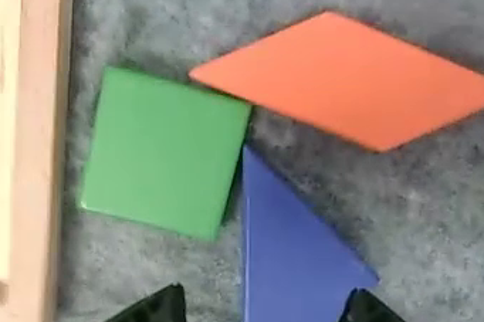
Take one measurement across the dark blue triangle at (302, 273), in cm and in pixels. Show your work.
Real size ≈ 3.3 cm
Edge pixels: (242, 273), (374, 273)
Apparent size = 374 - 242 = 132 px
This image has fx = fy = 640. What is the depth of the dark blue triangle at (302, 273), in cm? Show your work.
Depth = focal length × real size / apparent size = 640 × 3.3 / 132 = 16.0 cm
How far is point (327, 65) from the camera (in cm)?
14.7
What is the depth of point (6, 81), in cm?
16.2
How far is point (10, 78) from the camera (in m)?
0.162
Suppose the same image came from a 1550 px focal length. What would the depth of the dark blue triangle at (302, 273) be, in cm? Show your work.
Depth = focal length × real size / apparent size = 1550 × 3.3 / 132 = 38.8 cm
